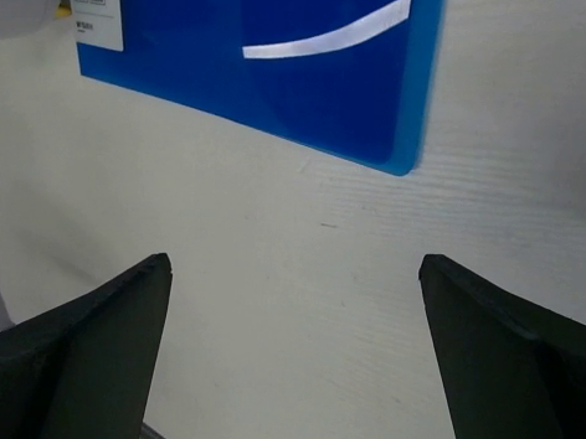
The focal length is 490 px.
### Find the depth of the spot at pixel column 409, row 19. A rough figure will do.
approximately 18 cm

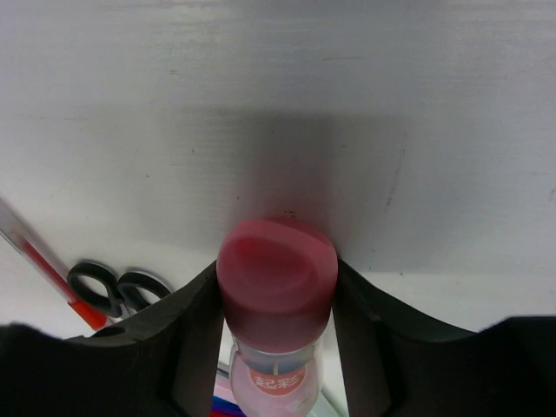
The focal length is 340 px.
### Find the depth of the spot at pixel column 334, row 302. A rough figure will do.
approximately 12 cm

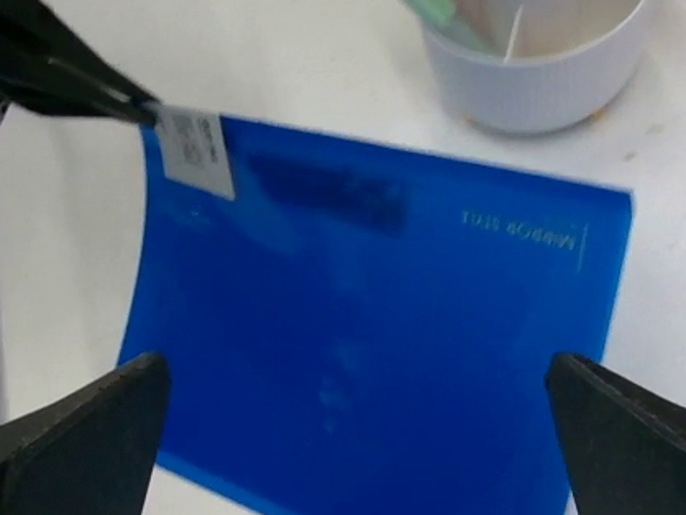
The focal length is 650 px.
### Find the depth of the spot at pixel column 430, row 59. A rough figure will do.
approximately 44 cm

